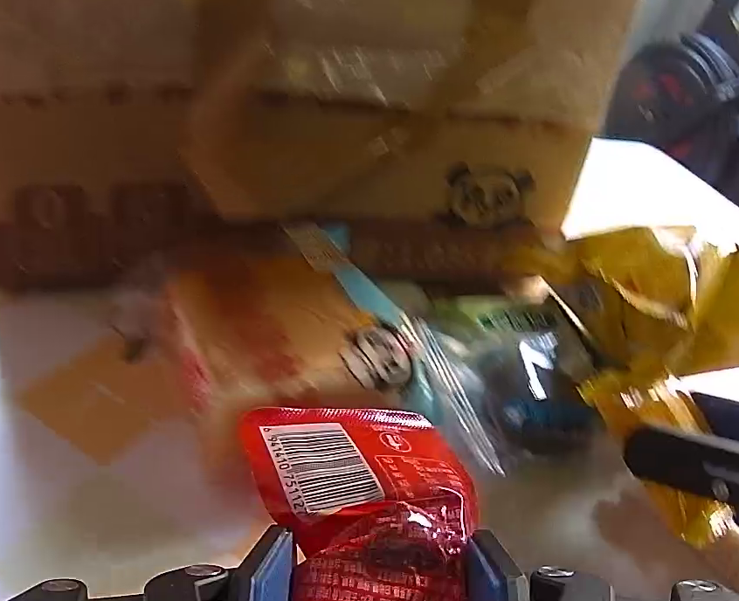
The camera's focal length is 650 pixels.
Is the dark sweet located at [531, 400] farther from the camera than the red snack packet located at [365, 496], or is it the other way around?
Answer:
dark sweet
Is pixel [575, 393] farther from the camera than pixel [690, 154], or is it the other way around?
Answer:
pixel [690, 154]
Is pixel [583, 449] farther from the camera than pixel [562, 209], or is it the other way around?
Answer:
pixel [562, 209]
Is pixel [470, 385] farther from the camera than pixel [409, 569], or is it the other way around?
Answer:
pixel [470, 385]
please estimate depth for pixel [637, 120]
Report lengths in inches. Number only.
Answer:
66.6
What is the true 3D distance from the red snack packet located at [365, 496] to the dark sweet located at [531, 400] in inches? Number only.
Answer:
4.6
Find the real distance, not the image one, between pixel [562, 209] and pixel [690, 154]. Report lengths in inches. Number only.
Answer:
58.0
